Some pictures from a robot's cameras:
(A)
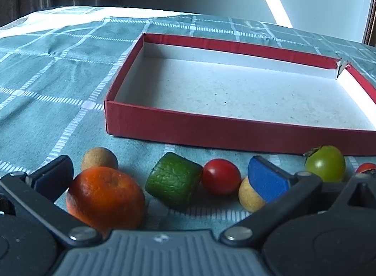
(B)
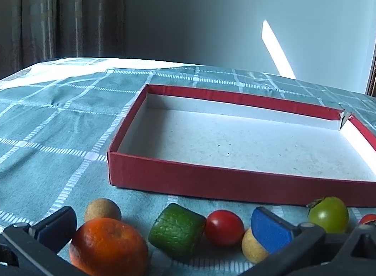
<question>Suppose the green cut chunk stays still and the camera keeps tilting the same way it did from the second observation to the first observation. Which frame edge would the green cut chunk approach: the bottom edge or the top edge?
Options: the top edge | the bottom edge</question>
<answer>the top edge</answer>
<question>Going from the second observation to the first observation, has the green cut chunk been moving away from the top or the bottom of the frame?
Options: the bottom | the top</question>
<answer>the bottom</answer>
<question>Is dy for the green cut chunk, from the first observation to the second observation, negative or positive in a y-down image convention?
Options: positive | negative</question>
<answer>positive</answer>
